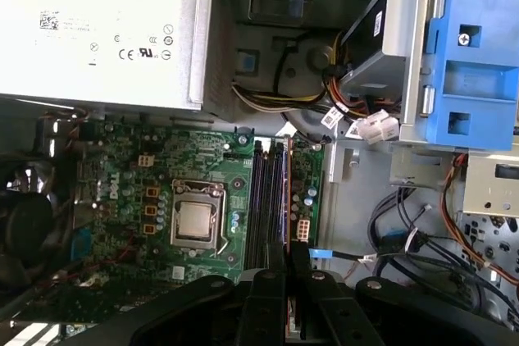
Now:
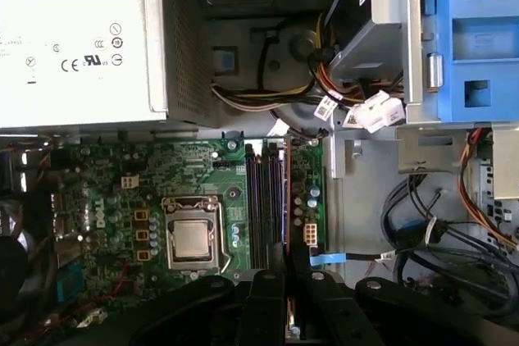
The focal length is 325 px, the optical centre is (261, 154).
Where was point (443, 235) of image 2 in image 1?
[422, 246]
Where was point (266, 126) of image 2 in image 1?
[275, 127]
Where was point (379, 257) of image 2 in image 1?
[362, 257]
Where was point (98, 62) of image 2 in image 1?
[150, 55]
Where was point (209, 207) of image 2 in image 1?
[214, 193]
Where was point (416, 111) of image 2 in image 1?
[409, 131]
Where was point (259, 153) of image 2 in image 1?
[267, 150]
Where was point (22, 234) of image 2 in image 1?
[49, 193]
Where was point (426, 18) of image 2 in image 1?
[427, 56]
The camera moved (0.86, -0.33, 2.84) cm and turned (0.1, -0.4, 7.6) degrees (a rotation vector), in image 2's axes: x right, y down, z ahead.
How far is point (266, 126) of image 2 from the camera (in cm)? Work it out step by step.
Same point in image 1: (275, 127)
Lens distortion: small
Without the rotation = (275, 127) rotated by (-0.1, 0.4, -7.6) degrees = (274, 126)
Disparity in x = 274 - 266 = 8 px, too small to triangulate
Estimated depth ≈ 29.6 cm
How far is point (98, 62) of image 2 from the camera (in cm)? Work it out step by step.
Same point in image 1: (150, 55)
Lens distortion: small
Without the rotation = (150, 55) rotated by (-0.1, 0.4, -7.6) degrees = (141, 71)
Disparity in x = 141 - 98 = 43 px
Pixels from centre = 141 - 261 = -120 px
Depth = (focal length · move right - pixels from centre · move ahead) / disparity = (325 · 0.86 - (-120) · 2.84) / 43 = (279.5 - (-340.8)) / 43 = 620.3 / 43 = 14.4 cm
